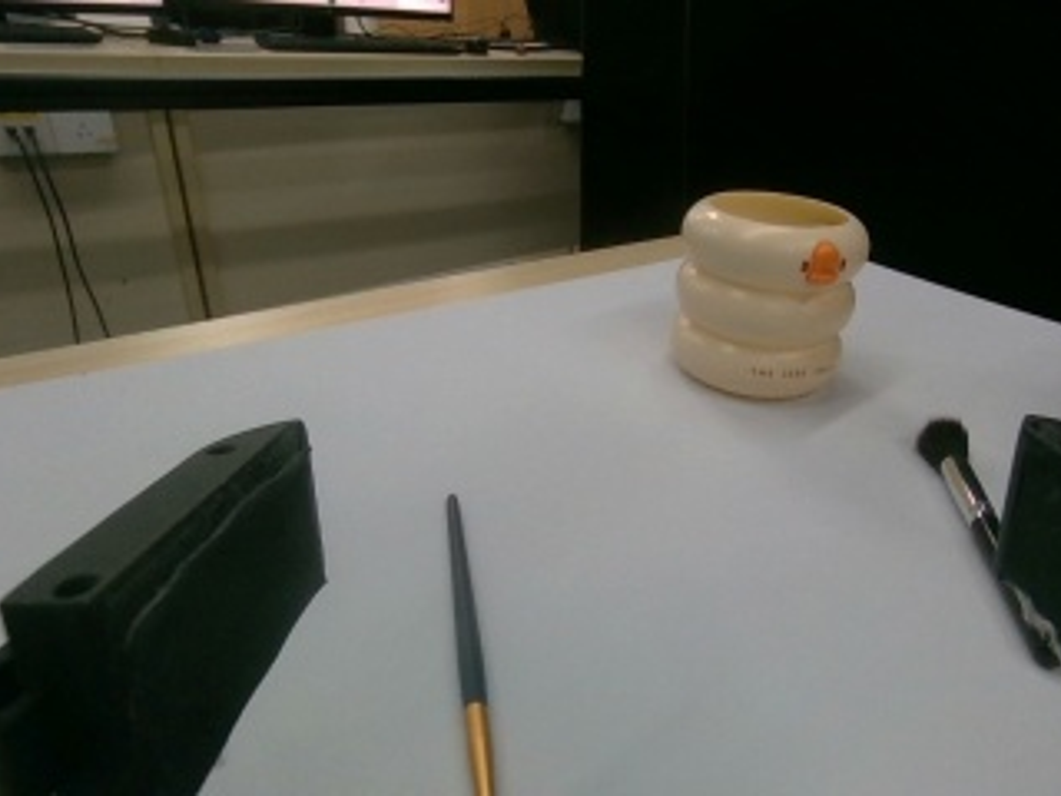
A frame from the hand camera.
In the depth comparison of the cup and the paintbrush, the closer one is the paintbrush.
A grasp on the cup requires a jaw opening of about 0.095 m.
